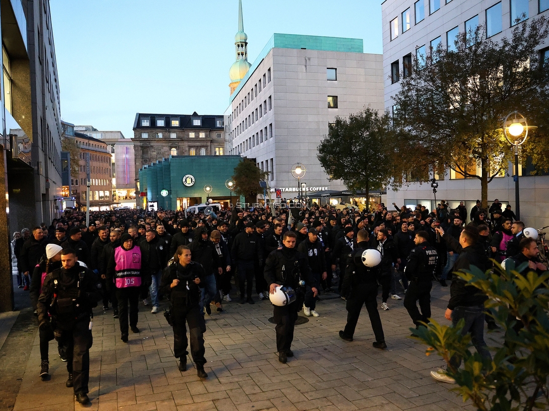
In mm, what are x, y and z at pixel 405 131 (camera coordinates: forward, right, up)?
(20275, 5881, 3312)

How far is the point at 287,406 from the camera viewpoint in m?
4.88

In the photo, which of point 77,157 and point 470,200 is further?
point 77,157

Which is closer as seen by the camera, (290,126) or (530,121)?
(530,121)

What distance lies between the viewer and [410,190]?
33.4 m

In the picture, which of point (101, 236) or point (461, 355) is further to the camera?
point (101, 236)

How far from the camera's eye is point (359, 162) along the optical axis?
3154cm

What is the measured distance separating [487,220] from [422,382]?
13.8 metres

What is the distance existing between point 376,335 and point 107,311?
585 cm

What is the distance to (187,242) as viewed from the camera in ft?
34.1

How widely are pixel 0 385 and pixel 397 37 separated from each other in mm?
34986

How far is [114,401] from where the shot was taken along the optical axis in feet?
16.8

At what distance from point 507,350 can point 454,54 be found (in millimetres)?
19026

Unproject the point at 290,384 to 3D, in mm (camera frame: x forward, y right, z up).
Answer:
(5464, 199, -2178)

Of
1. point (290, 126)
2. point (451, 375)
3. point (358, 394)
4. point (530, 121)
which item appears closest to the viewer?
point (451, 375)

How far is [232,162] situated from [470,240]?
57345 mm

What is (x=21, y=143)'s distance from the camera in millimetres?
13107

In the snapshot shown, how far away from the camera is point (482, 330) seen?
5.64 metres

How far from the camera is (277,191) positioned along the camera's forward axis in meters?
30.7

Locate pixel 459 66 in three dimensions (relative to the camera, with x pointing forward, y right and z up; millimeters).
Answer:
(18310, 7482, 5626)

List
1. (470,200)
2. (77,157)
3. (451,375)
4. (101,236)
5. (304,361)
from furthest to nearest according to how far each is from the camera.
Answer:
(77,157)
(470,200)
(101,236)
(304,361)
(451,375)

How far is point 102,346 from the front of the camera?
7143mm

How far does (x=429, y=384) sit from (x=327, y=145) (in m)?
28.4
